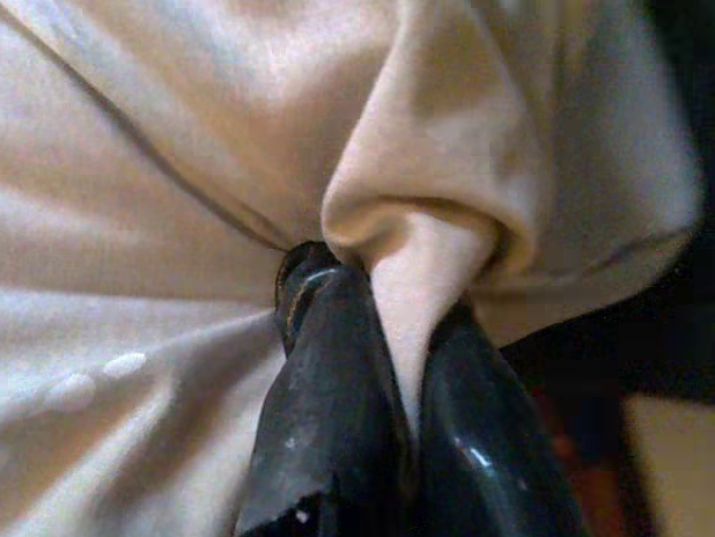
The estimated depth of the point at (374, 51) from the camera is 2.5 inches.
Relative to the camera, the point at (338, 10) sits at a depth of 2.4 inches.
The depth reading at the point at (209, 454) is 3.4 inches.
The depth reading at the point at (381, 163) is 2.5 inches.
